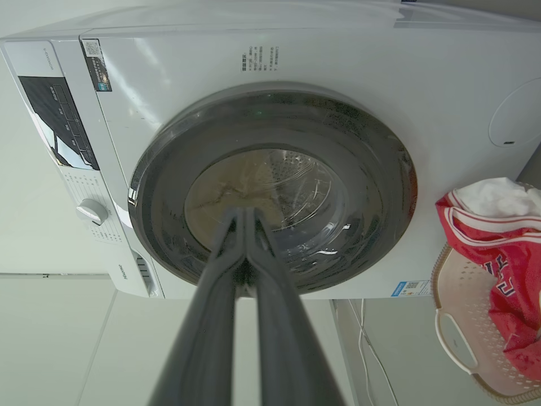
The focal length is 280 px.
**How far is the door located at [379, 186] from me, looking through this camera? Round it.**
I'd say 46 centimetres.

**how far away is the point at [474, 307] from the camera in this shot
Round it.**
About 56 centimetres from the camera.

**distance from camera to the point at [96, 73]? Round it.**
About 34 centimetres from the camera.

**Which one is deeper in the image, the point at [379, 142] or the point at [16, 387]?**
The point at [16, 387] is more distant.

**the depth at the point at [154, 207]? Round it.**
45 centimetres from the camera.

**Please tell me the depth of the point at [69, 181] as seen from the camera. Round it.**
Looks like 46 centimetres.

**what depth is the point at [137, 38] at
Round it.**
The depth is 32 centimetres.

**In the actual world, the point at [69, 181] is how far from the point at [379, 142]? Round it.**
I'd say 51 centimetres.

